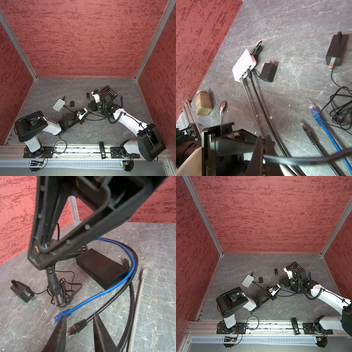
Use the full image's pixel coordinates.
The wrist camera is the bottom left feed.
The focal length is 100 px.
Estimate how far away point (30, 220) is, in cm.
51.8
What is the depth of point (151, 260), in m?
0.274
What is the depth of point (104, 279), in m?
0.221
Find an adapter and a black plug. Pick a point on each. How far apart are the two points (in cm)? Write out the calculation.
Adapter: pixel (21, 290), depth ≈ 23.9 cm
Black plug: pixel (74, 329), depth ≈ 17.5 cm
Offset across the image ≈ 13.8 cm
Depth offset = 23.9 - 17.5 = 6.4 cm
Straight-line distance = sqrt(offset across the image^2 + depth offset^2) = sqrt(13.8^2 + 6.4^2) = 15.2 cm
